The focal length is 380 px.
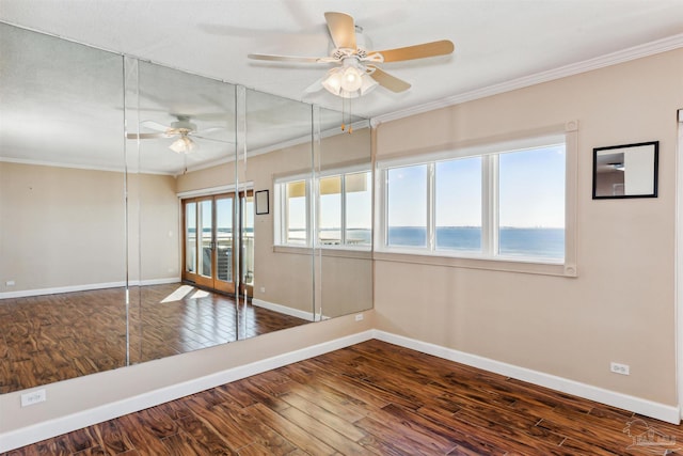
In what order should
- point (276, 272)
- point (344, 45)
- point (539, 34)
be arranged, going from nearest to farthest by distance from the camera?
point (344, 45) < point (539, 34) < point (276, 272)

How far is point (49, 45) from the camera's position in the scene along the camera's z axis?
2512 mm

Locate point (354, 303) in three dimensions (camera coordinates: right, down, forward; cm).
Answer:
(16, 92, 455)

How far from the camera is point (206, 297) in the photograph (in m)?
3.42

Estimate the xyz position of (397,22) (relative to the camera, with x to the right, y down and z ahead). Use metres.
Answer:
(0.36, -1.33, 2.43)

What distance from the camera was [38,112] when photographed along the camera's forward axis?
256cm

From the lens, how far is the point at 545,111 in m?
3.29

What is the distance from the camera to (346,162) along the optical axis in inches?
177

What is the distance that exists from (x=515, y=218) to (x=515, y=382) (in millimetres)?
1513

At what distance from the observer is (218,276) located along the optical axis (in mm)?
3516

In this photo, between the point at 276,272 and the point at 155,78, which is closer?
the point at 155,78

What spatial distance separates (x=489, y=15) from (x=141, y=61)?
99.8 inches

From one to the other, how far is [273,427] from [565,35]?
3.47 meters

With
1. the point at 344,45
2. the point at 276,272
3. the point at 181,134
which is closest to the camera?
the point at 344,45

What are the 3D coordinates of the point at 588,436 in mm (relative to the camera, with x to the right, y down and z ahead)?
(1705, 1436, 2588)

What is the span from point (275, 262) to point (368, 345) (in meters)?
1.54

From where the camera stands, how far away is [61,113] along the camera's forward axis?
270 centimetres

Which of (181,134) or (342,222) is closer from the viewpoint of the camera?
(181,134)

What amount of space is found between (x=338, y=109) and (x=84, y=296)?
3111 mm

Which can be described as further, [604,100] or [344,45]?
[604,100]

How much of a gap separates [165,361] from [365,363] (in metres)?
1.92

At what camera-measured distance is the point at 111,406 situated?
9.09ft

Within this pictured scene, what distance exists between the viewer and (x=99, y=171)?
2803 mm
